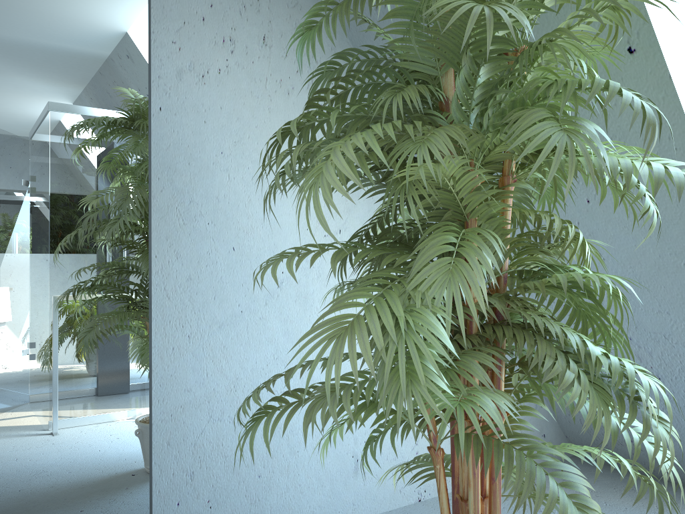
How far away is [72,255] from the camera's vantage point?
71.8 inches

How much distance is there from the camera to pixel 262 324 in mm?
2160

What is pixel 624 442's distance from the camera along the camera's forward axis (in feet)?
9.21

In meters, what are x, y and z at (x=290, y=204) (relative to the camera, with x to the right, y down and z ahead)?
(-0.20, -0.20, 2.24)

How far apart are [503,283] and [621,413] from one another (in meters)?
0.34

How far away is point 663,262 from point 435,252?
1402 mm

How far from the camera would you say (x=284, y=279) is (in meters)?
2.21

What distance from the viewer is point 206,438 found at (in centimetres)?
203

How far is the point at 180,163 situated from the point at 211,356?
666 millimetres

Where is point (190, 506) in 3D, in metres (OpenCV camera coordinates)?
(-0.51, 0.84, 1.99)

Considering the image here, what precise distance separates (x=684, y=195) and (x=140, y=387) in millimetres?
1823

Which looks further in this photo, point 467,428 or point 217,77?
point 217,77

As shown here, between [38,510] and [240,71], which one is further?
[240,71]

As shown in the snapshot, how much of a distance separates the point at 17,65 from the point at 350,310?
141cm

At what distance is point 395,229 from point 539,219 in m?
0.34

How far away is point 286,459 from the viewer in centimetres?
220

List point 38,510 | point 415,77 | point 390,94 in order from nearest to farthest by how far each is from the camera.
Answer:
point 390,94, point 415,77, point 38,510

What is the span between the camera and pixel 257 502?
6.99 ft

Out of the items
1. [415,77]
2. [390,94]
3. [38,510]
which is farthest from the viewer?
[38,510]

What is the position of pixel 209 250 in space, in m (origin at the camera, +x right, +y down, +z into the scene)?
(-0.46, -0.02, 2.05)

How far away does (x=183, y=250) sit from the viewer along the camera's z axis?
200cm

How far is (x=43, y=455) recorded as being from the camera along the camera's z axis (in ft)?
5.79

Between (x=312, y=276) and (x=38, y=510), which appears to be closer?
(x=38, y=510)
